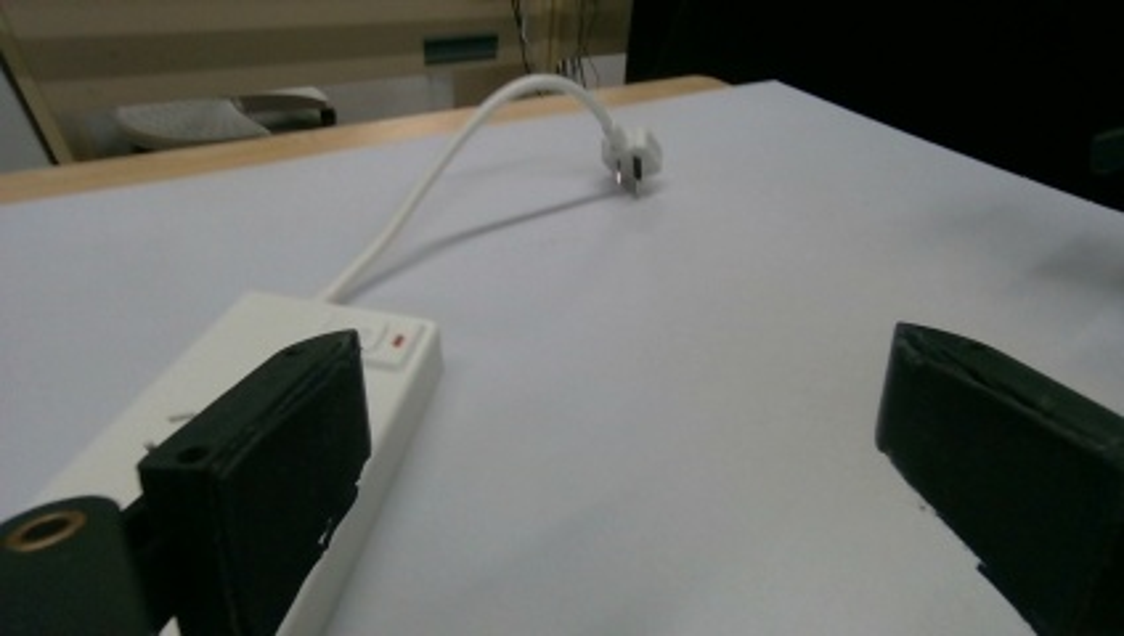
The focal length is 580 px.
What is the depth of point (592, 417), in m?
0.238
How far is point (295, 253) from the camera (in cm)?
30.9
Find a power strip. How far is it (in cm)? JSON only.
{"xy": [271, 321], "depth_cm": 22.8}
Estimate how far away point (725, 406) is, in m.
0.249
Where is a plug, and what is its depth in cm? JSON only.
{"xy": [629, 152], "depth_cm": 37.9}
